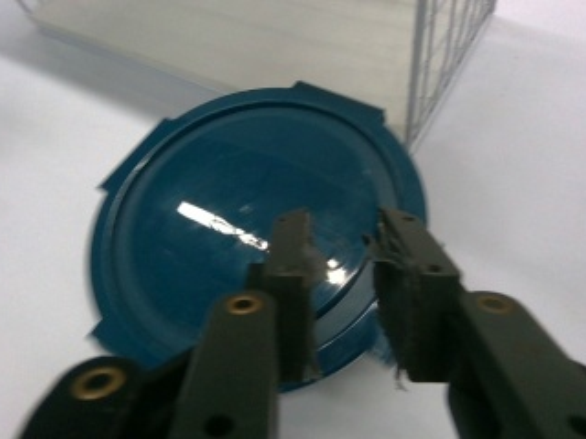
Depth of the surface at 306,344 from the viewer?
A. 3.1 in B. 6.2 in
A.
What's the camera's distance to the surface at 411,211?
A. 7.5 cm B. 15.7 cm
B.
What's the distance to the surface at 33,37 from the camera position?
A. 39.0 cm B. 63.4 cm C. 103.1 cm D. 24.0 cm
A.
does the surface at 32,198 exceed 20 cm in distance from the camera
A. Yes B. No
A.
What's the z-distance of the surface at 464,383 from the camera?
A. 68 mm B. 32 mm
A.
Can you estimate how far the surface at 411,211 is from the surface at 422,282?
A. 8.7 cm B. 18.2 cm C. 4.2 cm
A.
